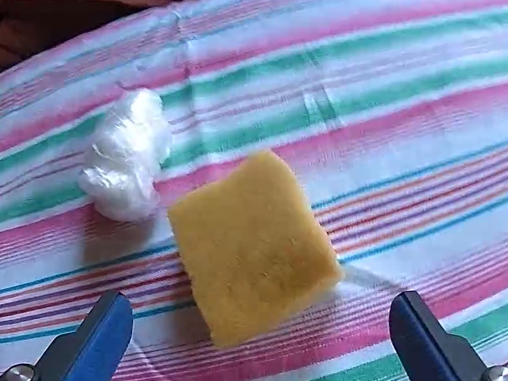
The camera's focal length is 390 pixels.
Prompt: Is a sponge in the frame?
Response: yes

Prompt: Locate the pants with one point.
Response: This photo doesn't show any pants.

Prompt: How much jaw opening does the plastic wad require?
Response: ~3.8 centimetres

